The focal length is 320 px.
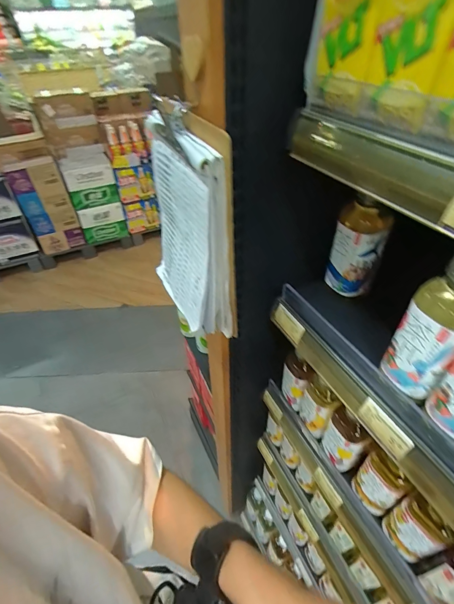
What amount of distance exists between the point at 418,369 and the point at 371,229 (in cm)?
19.5

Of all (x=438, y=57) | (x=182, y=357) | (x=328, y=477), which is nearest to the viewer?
(x=438, y=57)

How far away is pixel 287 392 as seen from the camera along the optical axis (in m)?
0.650

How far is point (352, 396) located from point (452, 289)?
208 millimetres

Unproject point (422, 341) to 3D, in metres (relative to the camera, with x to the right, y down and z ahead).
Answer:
(0.201, 0.041, 0.326)

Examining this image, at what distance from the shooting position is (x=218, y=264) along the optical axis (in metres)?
0.420

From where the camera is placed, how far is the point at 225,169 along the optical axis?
0.333m

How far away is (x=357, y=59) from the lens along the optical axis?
28.5 centimetres

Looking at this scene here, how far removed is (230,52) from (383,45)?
0.483ft

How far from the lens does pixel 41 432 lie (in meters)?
0.232

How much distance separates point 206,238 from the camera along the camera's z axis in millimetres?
394

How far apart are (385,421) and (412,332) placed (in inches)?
4.64

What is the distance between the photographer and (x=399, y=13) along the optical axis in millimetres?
247

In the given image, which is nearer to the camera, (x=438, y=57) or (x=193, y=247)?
(x=438, y=57)

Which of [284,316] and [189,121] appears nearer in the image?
[189,121]

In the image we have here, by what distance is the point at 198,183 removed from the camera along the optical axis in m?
0.361

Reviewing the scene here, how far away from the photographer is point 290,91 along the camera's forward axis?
1.269 ft

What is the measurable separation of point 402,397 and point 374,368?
0.047m

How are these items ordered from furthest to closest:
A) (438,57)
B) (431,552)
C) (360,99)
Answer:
1. (431,552)
2. (360,99)
3. (438,57)

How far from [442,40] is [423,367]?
283mm

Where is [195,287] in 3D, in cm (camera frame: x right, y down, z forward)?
(-4.7, -2.1, 46.8)

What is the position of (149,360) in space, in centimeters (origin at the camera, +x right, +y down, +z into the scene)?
(-58.8, 44.2, 239.0)
